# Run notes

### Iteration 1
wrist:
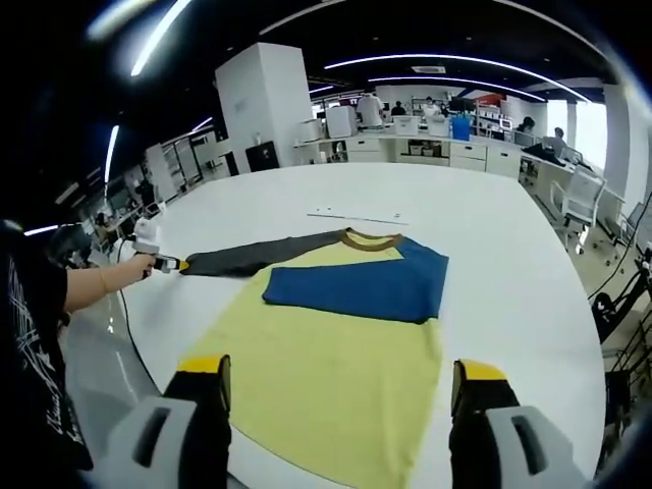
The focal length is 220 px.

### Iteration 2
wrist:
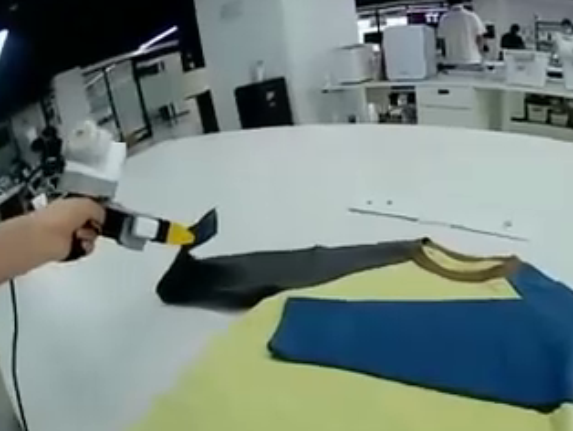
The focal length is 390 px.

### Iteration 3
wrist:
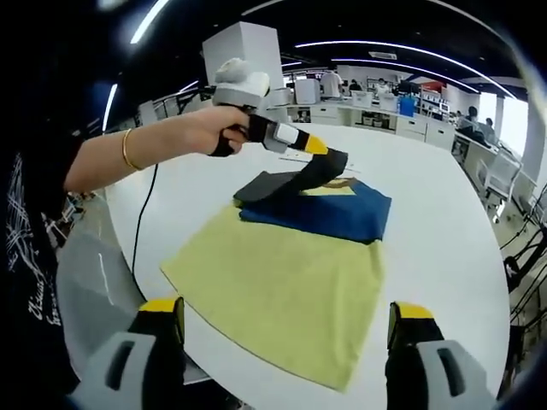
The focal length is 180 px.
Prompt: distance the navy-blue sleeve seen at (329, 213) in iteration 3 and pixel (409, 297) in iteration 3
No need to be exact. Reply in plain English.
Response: It's about 0.22 m.

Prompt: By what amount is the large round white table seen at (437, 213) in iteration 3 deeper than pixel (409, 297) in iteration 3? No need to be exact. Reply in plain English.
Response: The gap is 0.10 m.

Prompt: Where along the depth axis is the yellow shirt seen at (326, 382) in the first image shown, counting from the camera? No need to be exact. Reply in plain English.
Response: About 0.23 m.

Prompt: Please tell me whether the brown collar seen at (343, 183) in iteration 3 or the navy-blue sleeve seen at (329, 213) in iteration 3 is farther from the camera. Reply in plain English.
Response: The brown collar sits farther back.

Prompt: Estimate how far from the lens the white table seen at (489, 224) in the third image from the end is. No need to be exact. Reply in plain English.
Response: It's roughly 0.43 m from the lens.

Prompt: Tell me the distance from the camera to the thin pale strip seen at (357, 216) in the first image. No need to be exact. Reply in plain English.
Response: Its depth is about 0.54 m.

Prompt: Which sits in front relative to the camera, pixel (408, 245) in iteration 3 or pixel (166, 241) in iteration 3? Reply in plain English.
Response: That would be pixel (408, 245) in iteration 3.

